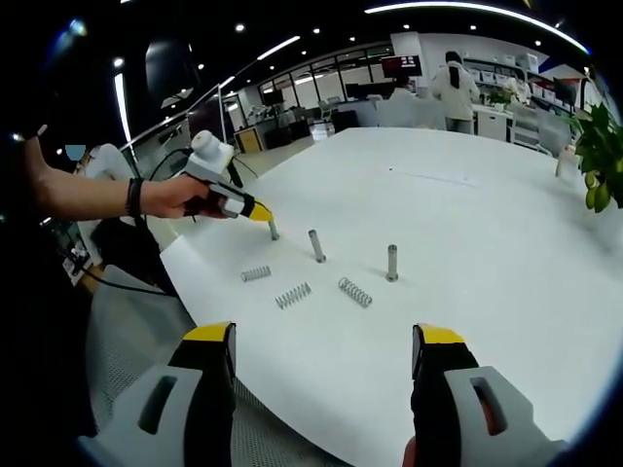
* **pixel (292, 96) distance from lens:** 5166 millimetres
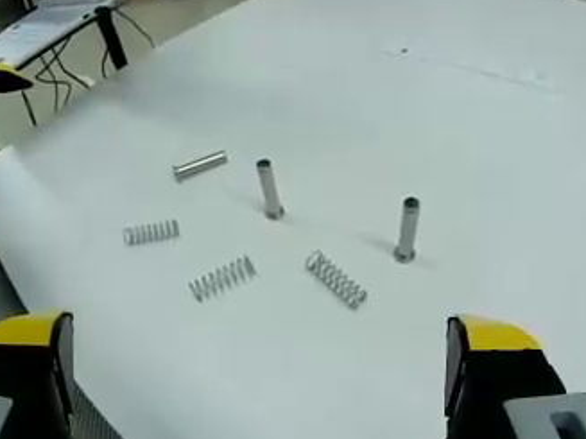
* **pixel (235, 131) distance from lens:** 432 millimetres
